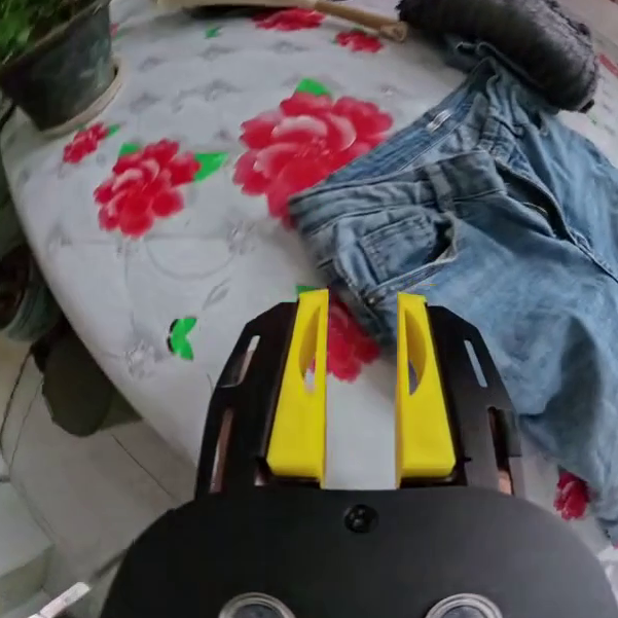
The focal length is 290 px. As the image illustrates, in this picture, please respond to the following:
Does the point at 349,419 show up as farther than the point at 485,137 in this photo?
No

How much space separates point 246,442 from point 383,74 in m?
0.418

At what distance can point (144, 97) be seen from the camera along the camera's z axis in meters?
0.293

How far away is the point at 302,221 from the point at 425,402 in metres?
0.193

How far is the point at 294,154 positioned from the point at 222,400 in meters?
0.250

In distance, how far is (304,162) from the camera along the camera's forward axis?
257 mm

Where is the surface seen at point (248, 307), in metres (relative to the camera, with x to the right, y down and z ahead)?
(-0.047, -0.001, 0.224)

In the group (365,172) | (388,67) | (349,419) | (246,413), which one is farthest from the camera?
(388,67)

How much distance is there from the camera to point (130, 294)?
8.94 inches

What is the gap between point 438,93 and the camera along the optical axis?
0.938ft

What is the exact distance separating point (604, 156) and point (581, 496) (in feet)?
1.739

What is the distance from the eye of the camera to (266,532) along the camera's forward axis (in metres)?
0.048

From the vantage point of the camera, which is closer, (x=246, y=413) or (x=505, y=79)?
(x=246, y=413)

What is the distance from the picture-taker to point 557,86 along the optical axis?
0.737 ft

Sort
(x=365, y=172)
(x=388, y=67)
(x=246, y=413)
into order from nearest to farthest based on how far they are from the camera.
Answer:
(x=246, y=413), (x=365, y=172), (x=388, y=67)

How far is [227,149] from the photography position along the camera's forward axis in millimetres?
264

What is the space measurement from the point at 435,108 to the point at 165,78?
0.367 m

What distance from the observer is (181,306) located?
0.224 meters

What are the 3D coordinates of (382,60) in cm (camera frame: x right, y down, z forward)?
(8.4, -34.5, 30.1)

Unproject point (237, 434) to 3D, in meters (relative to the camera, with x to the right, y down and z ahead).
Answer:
(-0.020, 0.033, 0.072)

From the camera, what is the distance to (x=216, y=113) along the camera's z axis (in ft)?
0.910

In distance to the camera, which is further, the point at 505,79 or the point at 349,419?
the point at 505,79
